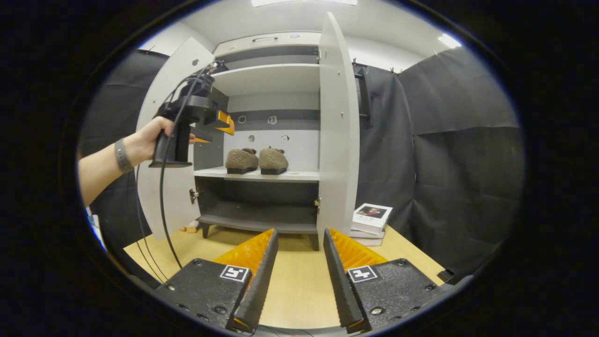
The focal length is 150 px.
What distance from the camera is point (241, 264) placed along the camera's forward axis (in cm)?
7.8

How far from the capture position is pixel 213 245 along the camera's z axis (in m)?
0.45

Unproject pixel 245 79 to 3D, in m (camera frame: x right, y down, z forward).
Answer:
(-0.230, -0.447, 0.491)

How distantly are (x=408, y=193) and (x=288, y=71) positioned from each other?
3.995 ft

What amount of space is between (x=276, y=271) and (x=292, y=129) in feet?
2.18

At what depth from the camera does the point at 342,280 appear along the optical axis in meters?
0.06

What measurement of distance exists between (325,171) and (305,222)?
9.80 inches

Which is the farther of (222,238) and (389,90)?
(389,90)

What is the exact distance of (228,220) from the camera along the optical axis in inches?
18.47

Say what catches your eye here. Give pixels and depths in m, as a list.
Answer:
- wooden table [299,281]: 0.312 m

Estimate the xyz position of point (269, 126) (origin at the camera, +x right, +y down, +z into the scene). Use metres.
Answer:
(-0.148, -0.252, 0.695)

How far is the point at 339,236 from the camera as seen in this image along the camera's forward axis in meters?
0.12

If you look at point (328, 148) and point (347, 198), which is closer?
point (347, 198)

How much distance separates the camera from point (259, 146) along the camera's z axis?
0.71 m

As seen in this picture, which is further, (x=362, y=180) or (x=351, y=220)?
(x=362, y=180)

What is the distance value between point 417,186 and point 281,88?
47.06 inches

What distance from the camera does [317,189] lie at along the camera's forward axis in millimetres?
700

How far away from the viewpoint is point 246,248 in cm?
10.1
